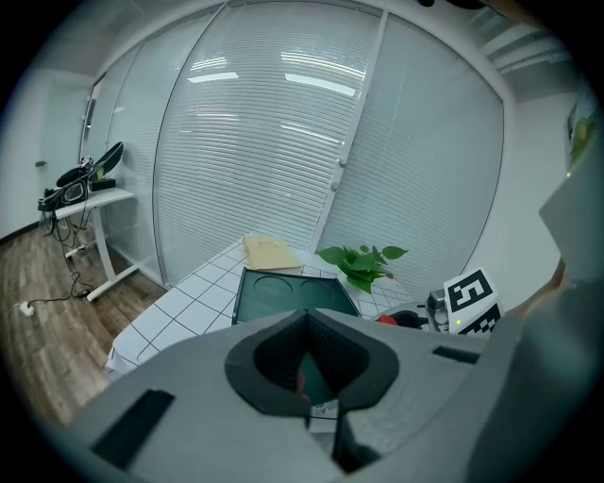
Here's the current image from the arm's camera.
**Can you tell how far the spot at pixel (322, 254) is from the camera? [millimeters] A rough figure will do.**
392

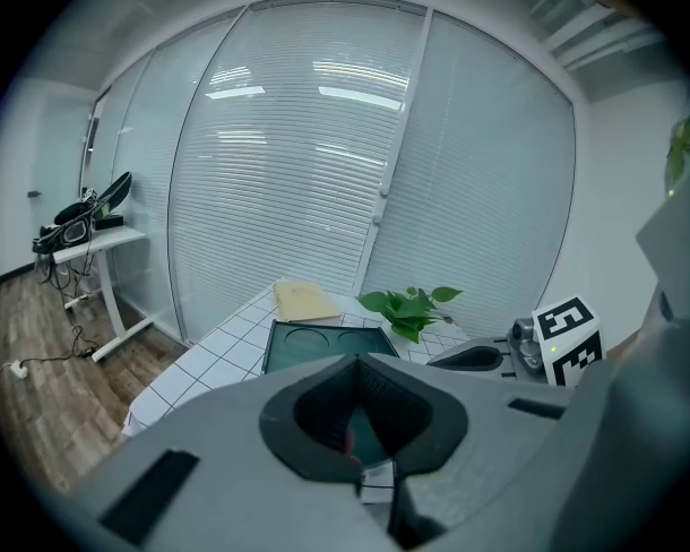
**Can you tell how far the spot at pixel (402, 283) is from the camera? [millimeters] A rough figure will do.**
696

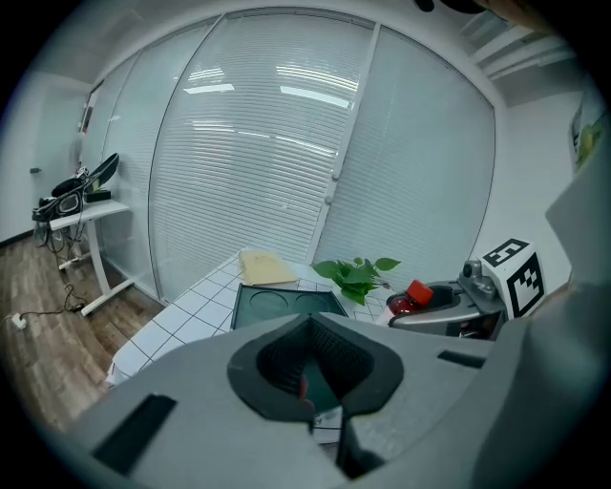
**Can you tell how far the spot at pixel (246, 244) is from the camera? [millimeters] A rough figure will do.**
715

